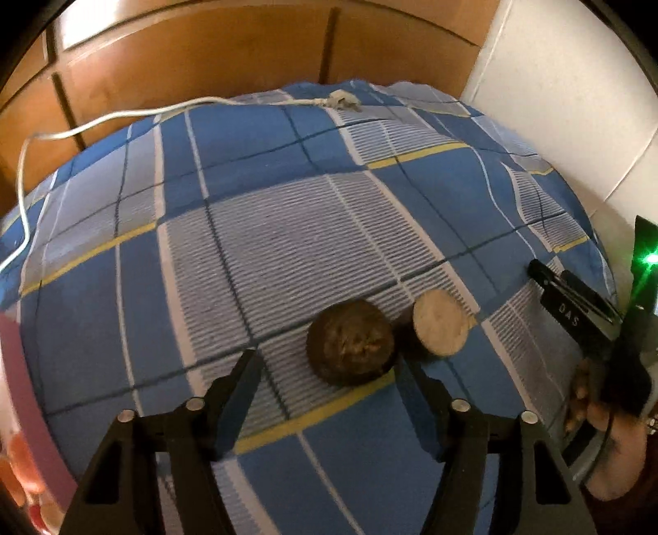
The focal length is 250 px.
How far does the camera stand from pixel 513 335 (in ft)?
0.48

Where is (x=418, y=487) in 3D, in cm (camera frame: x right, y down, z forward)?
(4.8, 10.6, 9.6)

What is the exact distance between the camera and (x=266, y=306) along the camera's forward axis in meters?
0.14

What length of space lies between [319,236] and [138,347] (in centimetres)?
13.4

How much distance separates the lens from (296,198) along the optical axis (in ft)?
0.58

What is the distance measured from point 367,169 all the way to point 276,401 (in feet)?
0.64

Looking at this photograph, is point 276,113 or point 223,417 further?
point 276,113

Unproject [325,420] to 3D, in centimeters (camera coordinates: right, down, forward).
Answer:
(0.0, 6.6, 11.2)

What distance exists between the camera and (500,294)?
0.16 meters

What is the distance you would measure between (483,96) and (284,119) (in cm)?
55.5

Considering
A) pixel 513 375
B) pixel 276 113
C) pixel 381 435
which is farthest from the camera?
pixel 276 113

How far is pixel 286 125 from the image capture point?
0.654ft

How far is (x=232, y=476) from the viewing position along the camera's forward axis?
9.0 cm

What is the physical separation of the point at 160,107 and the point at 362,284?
35.9cm

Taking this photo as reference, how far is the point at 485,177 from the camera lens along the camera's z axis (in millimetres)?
217

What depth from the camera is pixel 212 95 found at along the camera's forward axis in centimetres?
25.5

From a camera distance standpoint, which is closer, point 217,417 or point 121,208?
point 217,417

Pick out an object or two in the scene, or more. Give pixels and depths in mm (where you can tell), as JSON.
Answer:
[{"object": "bed", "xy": [123, 288], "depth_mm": 126}, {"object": "white cable", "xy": [123, 115]}]
